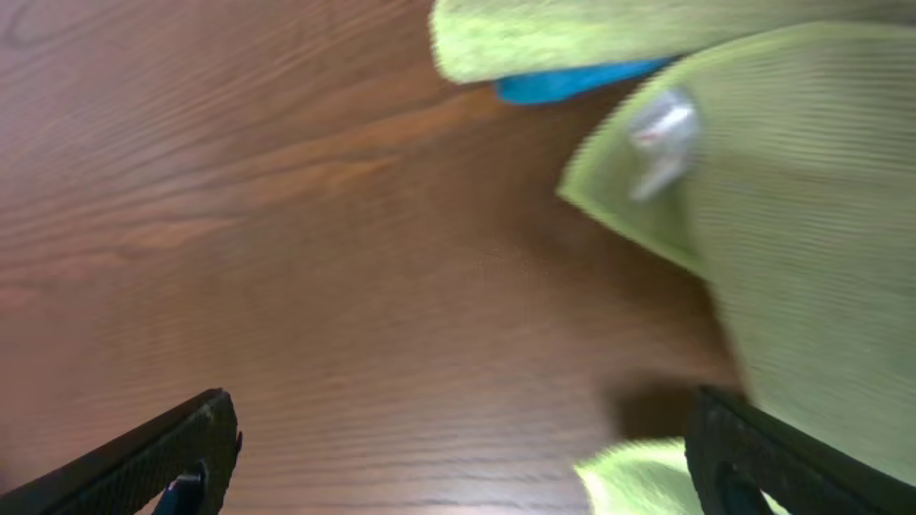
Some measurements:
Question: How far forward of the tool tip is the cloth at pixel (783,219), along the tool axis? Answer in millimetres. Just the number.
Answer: 53

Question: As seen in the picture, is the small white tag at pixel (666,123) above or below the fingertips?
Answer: above

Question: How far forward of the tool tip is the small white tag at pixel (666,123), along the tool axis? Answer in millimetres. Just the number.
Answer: 82

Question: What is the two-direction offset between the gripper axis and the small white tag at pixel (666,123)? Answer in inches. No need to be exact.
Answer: right by 3 and up by 2

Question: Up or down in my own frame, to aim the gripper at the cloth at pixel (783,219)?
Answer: up

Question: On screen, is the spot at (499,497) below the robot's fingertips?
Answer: yes

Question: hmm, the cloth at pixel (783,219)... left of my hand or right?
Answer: right

